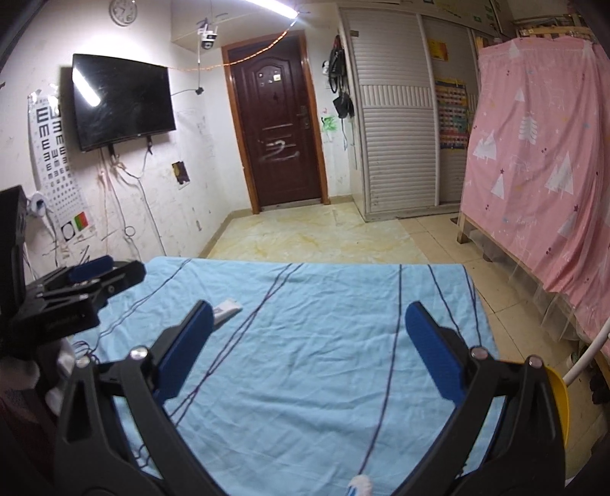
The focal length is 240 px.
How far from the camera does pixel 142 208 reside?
1.16m

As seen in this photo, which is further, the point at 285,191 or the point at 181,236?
the point at 285,191

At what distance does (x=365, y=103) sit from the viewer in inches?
63.62

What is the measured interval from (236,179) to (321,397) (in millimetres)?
2632

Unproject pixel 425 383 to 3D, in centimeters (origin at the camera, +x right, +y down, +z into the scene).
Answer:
(10.0, 12.3, 15.6)

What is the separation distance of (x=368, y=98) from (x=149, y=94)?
1.63m

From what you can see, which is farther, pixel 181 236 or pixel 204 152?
pixel 204 152

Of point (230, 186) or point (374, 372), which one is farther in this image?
point (230, 186)

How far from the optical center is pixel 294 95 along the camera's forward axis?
2.15 metres

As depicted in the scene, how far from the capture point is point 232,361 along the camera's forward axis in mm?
207

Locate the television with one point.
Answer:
(122,101)

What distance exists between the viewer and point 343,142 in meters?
2.33

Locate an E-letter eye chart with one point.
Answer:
(52, 153)

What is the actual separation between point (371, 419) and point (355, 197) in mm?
2351

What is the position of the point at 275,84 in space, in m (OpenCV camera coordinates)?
(-0.363, -1.655, 2.085)

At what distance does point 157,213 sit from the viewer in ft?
4.34

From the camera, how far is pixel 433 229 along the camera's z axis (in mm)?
1813

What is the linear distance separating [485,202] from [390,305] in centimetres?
144.1

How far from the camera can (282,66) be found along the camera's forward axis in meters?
1.98
